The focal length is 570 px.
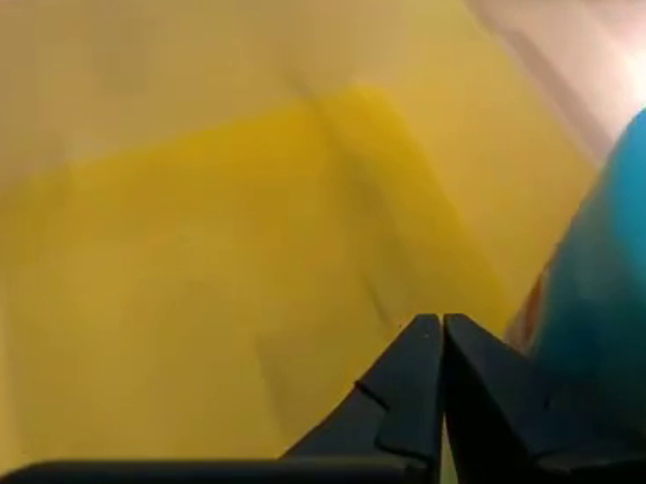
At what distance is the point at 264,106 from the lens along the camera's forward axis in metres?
0.256

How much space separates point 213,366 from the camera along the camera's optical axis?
0.196 meters

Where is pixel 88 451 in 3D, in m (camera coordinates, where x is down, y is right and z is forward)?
(0.064, -0.070, 0.183)

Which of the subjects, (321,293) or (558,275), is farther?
(321,293)

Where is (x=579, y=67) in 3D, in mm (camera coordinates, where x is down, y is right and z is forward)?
(-86, 126, 267)

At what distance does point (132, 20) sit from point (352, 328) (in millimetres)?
132

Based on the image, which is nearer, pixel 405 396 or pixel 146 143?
pixel 405 396

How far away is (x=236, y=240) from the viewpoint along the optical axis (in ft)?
0.729

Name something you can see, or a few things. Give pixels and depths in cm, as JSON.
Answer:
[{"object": "yellow tray", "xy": [104, 198], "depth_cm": 23.5}]

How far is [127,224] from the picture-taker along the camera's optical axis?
0.228 m

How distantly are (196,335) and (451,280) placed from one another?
0.302 feet

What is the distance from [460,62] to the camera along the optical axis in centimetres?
26.9

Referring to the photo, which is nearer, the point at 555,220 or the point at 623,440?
the point at 623,440

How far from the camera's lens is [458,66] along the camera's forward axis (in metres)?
0.268

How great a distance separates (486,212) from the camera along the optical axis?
225mm

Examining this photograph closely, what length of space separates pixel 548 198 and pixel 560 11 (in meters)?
0.125

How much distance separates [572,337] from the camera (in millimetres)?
80

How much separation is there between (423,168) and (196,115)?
0.097 m
